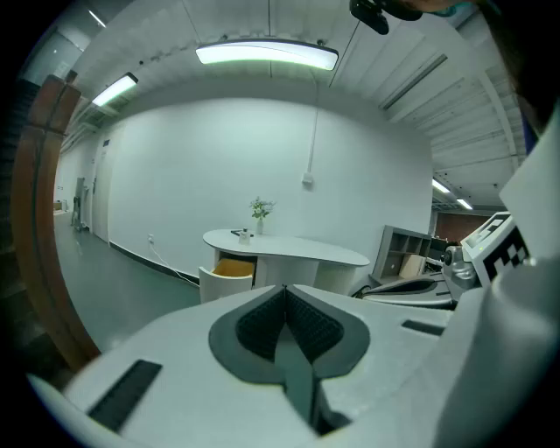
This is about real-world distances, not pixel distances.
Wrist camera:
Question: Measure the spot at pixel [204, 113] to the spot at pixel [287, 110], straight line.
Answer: The vector from the spot at pixel [204, 113] to the spot at pixel [287, 110] has a length of 1.0 metres.

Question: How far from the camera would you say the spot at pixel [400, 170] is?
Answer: The depth at the spot at pixel [400, 170] is 1.3 metres.

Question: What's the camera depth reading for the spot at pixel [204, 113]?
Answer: The depth at the spot at pixel [204, 113] is 1.1 metres.

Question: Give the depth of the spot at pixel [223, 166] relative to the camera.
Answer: The distance from the camera to the spot at pixel [223, 166] is 1.2 metres.

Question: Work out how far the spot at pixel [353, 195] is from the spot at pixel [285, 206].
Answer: From the spot at pixel [353, 195] to the spot at pixel [285, 206] it is 0.7 metres.

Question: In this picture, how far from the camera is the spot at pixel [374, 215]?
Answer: Looking through the camera, the spot at pixel [374, 215] is about 1.3 metres away.

